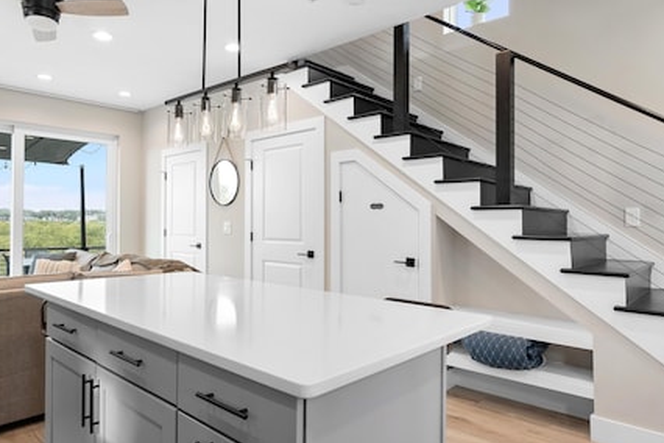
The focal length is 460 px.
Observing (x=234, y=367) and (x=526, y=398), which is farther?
(x=526, y=398)

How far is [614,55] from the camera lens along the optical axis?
3.61 meters

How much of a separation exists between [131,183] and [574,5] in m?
5.09

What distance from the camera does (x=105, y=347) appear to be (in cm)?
152

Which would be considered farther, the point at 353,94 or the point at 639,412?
the point at 353,94

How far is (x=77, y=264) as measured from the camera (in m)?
4.10

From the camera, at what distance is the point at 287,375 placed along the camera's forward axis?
0.92 m

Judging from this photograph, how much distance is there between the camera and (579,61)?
148 inches

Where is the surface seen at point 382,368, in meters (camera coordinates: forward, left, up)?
(1.06, -0.11, -0.34)

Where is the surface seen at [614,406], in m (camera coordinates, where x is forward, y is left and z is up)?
(2.74, -1.55, -1.03)

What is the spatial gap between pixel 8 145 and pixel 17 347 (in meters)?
3.39

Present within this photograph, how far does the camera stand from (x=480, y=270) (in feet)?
12.7

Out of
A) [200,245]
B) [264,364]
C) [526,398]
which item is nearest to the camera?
[264,364]

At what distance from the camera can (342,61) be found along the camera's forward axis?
4.91 meters

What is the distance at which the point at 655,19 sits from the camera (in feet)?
11.3

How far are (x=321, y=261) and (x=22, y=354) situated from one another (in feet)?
7.82

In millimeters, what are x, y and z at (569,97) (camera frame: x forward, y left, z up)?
(3762, -1771, 935)

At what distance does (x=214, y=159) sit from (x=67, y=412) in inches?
142

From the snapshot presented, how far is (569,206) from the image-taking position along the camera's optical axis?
12.3ft

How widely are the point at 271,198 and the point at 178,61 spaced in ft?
5.07

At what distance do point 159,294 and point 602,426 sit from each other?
2.55 meters

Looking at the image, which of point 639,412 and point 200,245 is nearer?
point 639,412

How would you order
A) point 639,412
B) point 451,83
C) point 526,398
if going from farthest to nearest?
point 451,83 → point 526,398 → point 639,412
